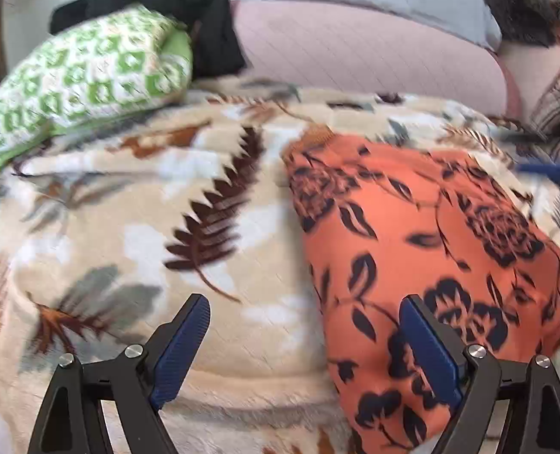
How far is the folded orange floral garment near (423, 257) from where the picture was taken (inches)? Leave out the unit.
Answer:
6.1
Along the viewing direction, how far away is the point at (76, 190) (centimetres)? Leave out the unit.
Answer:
27.6
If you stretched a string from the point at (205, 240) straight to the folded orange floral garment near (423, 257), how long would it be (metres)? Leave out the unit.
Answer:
0.183
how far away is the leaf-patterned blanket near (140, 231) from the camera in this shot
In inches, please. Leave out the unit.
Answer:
9.5
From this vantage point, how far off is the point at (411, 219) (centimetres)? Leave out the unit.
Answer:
17.7
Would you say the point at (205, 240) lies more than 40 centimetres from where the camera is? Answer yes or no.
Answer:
No
